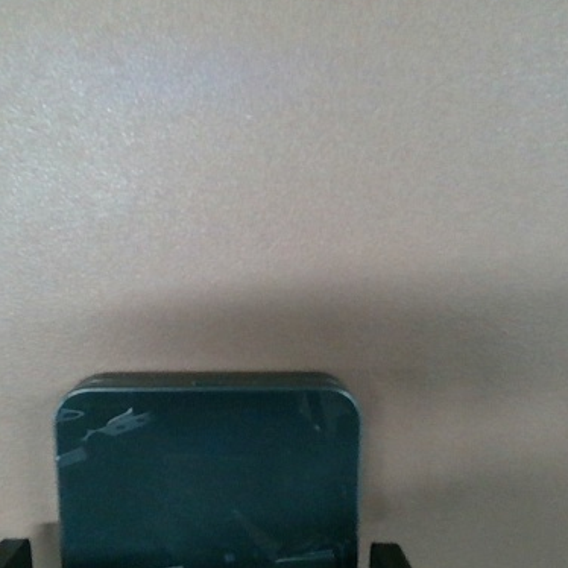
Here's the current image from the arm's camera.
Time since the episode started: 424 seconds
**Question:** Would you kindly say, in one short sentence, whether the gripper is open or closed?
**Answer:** The gripper is open, with its two fingertips well apart.

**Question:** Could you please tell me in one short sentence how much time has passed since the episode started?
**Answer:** It has been 424 seconds since the episode started.

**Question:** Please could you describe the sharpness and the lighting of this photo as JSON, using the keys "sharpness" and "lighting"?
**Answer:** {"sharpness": "somewhat soft and grainy", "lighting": "uneven, brighter at the upper left with soft shadows lower down"}

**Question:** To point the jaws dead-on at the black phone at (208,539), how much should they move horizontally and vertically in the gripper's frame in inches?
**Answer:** 0.1 to the right and 0.6 up

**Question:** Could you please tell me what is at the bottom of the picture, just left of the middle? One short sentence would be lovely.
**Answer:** It is a dark, glossy, flat item with rounded corners that looks like a phone.

